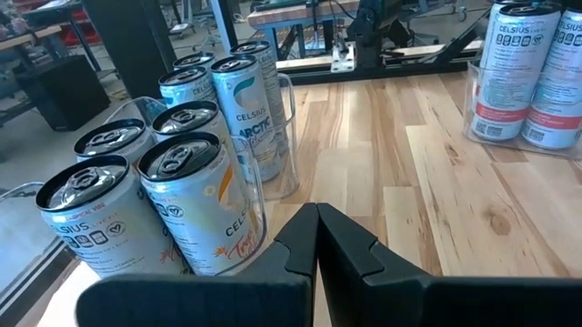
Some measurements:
Compute the norm of the vector from pixel <52, 133> to pixel <352, 54>.
(A) 45.4 centimetres
(B) 172.8 centimetres
(C) 337.2 centimetres
(D) 88.6 centimetres
Answer: C
Does pixel <52, 133> or pixel <299, 248> sit farther from the camera?
(A) pixel <299, 248>
(B) pixel <52, 133>
Answer: B
What's the range from the camera to pixel <301, 224>?
(A) 25.5 centimetres
(B) 14.7 centimetres
(C) 8.4 centimetres
(D) 44.5 centimetres
Answer: C
I'm trying to tell which is farther from the camera, pixel <464, 177> or pixel <352, 54>.
(A) pixel <464, 177>
(B) pixel <352, 54>
Answer: B
How far into the scene is pixel <495, 208>, counting from the camera?
(A) 30.7 centimetres
(B) 6.3 centimetres
(C) 14.0 centimetres
Answer: A
If you measured straight from pixel <365, 168> to pixel <299, 248> with a ruler, what would you get?
(A) 33.8 centimetres
(B) 55.6 centimetres
Answer: A
From the camera, how far is pixel <365, 168>?
(A) 39.4 centimetres
(B) 18.4 centimetres
(C) 84.3 centimetres
Answer: A
